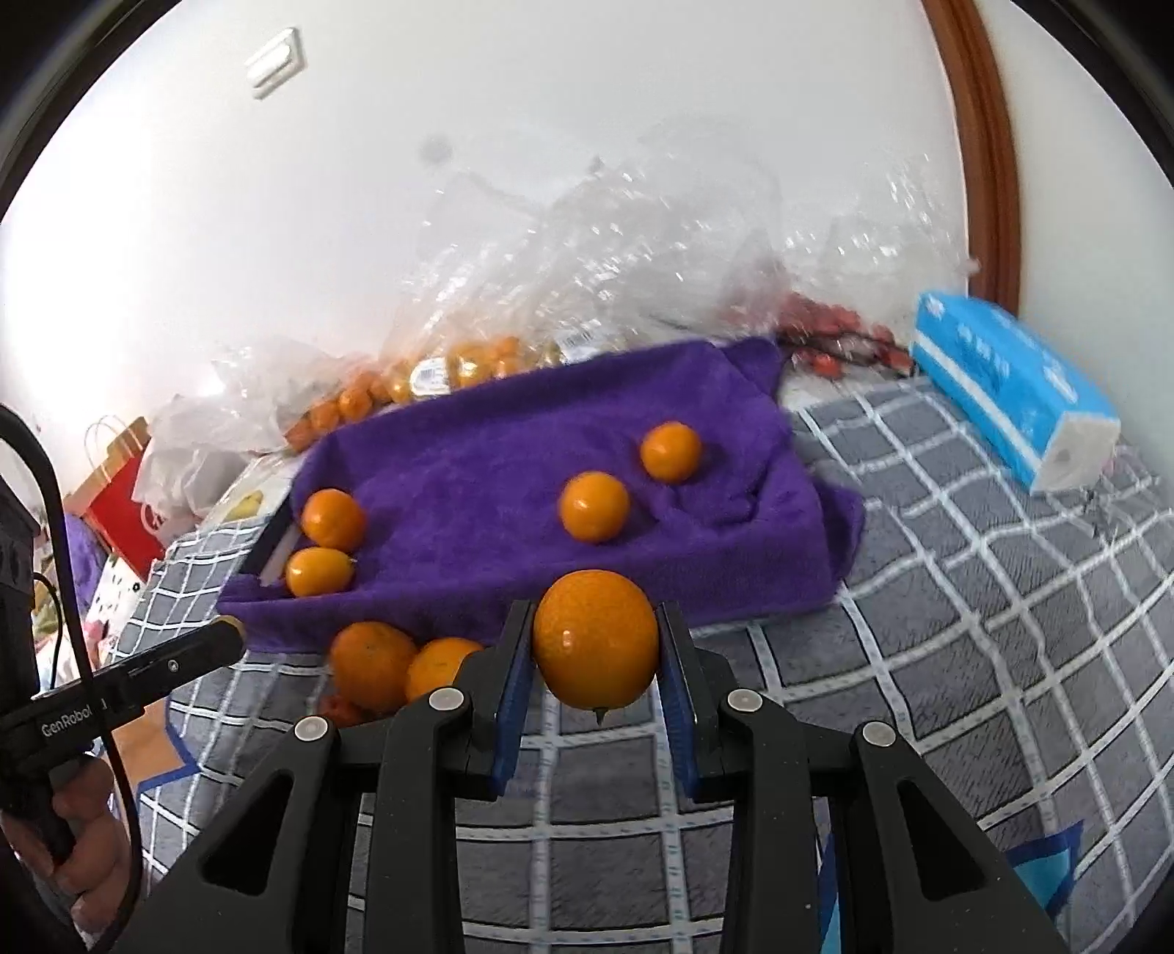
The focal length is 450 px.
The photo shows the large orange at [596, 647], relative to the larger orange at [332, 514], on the right.
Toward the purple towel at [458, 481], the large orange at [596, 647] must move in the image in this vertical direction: up.
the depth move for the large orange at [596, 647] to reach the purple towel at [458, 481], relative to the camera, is farther
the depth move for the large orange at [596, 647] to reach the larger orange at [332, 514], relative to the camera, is farther
